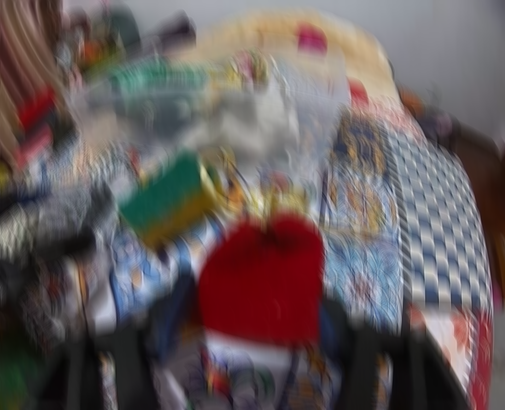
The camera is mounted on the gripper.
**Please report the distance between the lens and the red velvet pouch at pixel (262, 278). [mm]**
~102 mm.

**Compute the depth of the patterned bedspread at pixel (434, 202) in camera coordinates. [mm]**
~160 mm.

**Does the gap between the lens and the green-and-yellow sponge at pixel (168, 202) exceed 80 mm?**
Yes.

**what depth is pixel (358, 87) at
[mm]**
~425 mm.

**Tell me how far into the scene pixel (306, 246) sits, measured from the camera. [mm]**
~105 mm.

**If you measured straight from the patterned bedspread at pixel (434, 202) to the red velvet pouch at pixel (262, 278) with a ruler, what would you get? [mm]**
~180 mm.

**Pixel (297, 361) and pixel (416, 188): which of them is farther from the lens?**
Pixel (416, 188).

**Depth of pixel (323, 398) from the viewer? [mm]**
~79 mm.

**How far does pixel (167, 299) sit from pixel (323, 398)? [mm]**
~95 mm.

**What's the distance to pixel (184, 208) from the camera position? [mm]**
~131 mm.

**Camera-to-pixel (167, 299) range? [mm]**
~84 mm.

